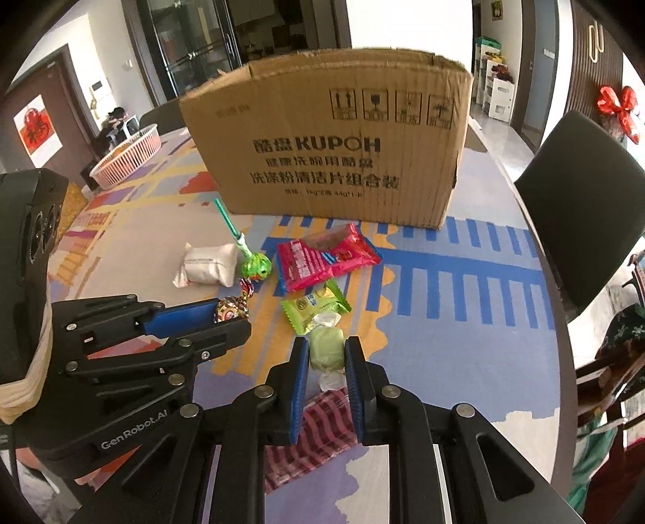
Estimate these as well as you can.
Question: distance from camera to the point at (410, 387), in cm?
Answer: Roughly 14.6 centimetres

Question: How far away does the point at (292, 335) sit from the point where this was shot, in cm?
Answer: Roughly 17.9 centimetres

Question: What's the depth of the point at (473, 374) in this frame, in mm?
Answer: Roughly 142 millimetres

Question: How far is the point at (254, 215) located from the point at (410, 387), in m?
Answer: Roughly 0.228 metres

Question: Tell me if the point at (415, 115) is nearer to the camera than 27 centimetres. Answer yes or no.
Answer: Yes

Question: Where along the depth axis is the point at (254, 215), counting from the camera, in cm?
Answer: Roughly 26.3 centimetres

